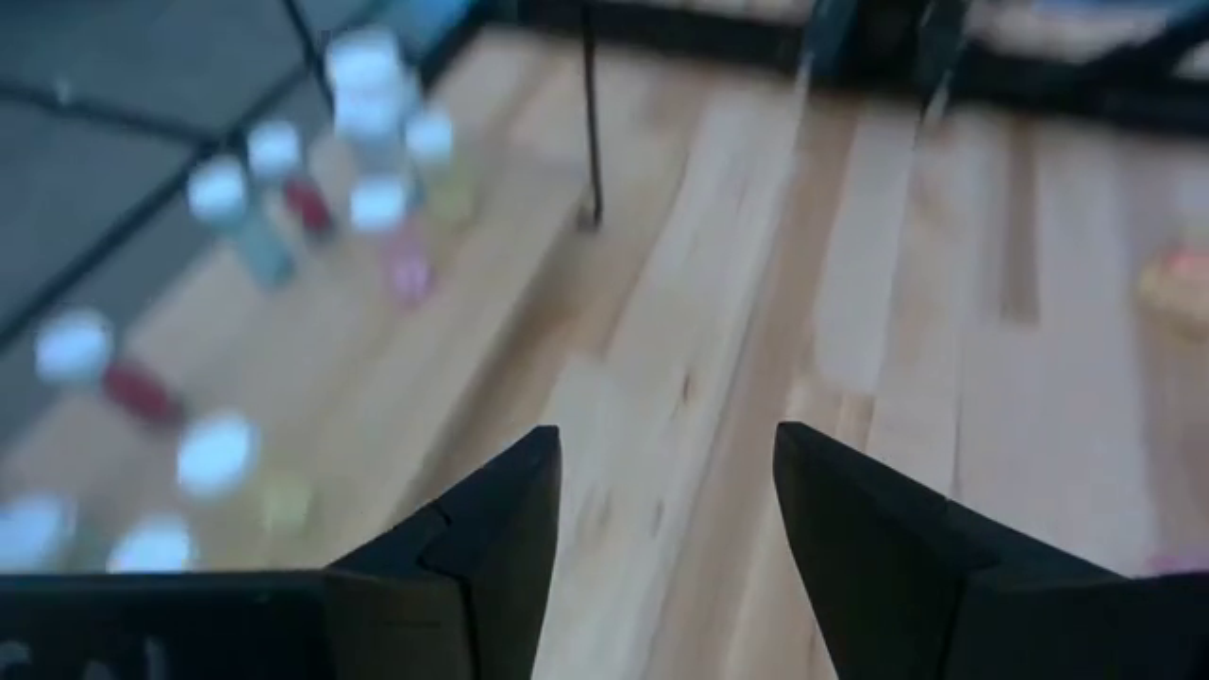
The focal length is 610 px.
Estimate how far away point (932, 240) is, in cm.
41.1
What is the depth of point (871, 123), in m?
0.48
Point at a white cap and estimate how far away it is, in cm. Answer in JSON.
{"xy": [72, 346], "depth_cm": 25.4}
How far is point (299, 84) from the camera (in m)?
2.00
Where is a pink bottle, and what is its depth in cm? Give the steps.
Location: (380, 195)
Endpoints: (371, 177), (410, 306)
Span in the image = √((410 - 371)² + (306 - 177)²) = 135 px
Real span ≈ 7.3 cm
Depth = focal length × real span / span in the image = 610 × 7.3 / 135 = 33.0 cm
